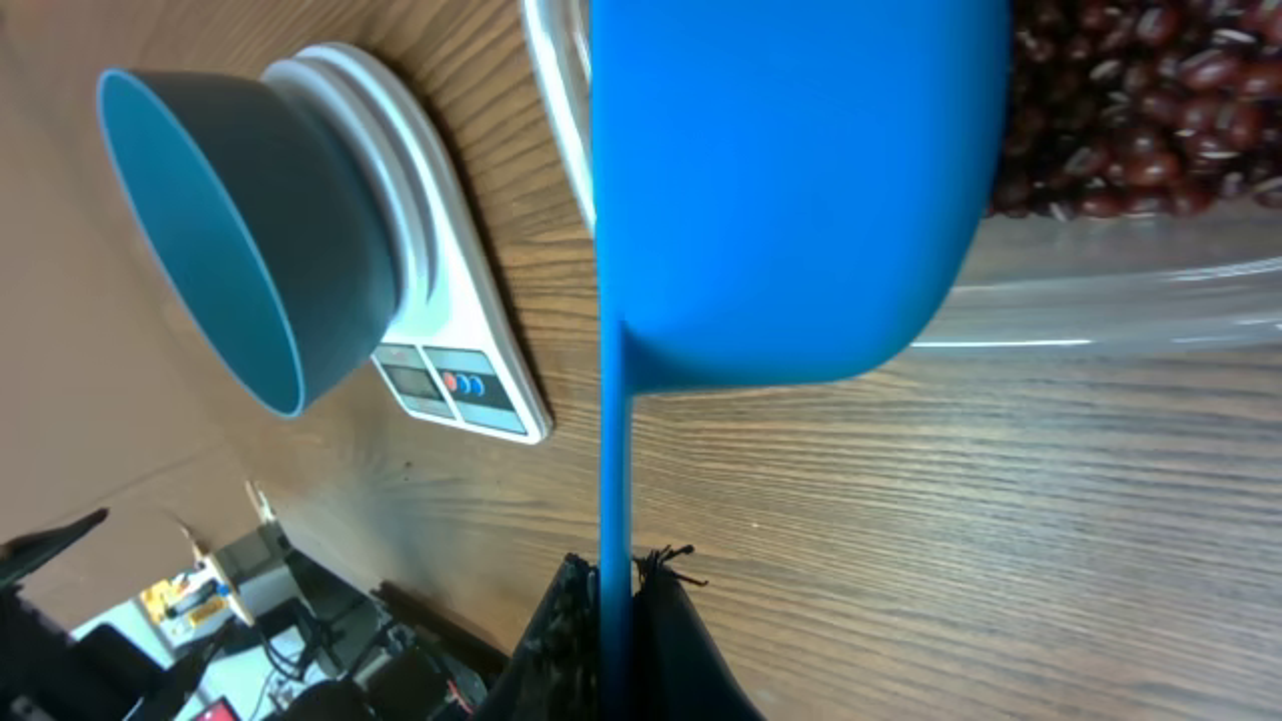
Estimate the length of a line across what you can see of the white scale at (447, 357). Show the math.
Actual size ≈ 21.6 cm
Edges: (327, 44), (478, 430)
Size in the image = √((478 − 327)² + (430 − 44)²) = 414 px
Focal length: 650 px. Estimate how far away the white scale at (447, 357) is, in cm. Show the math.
Distance from the camera = focal length × actual size ÷ size in the image = 650 × 21.6 ÷ 414 = 33.9 cm
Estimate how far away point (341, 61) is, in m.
0.300
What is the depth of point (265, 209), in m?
0.248
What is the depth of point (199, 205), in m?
0.356
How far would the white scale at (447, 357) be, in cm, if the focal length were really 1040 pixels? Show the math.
Distance from the camera = focal length × actual size ÷ size in the image = 1040 × 21.6 ÷ 414 = 54.3 cm
